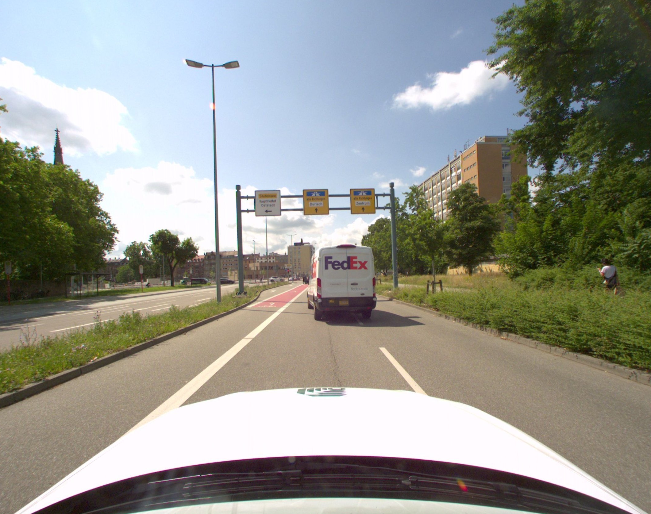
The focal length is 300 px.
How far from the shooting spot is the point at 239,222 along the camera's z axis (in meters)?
20.1

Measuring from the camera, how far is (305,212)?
20.6 m

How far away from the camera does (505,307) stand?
733 cm

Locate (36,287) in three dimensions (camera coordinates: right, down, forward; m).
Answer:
(-37.61, 3.97, 37.41)

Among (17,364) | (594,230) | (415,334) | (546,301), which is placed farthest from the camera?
(594,230)

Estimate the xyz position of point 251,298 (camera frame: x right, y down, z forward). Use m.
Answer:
(-4.79, 2.63, 18.75)

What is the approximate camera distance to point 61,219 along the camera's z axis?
30.8m

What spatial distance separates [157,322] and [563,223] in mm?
24260

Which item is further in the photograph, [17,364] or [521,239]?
[521,239]

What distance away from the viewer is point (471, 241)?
33.4m

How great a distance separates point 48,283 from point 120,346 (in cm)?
5056

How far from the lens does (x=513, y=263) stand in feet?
68.0

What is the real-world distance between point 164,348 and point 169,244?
5439 centimetres

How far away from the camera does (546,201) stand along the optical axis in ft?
73.7

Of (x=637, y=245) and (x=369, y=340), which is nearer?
(x=369, y=340)

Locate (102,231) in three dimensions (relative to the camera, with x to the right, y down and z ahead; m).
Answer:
(-30.05, -3.33, 39.30)

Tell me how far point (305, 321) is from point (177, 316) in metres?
4.06

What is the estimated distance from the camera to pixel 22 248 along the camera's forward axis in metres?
23.5

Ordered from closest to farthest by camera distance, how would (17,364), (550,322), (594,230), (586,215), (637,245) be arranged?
(17,364)
(550,322)
(637,245)
(586,215)
(594,230)

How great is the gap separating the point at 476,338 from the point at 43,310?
26771 millimetres

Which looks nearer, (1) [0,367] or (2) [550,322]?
(1) [0,367]

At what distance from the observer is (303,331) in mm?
8150

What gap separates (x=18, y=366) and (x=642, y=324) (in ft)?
30.2
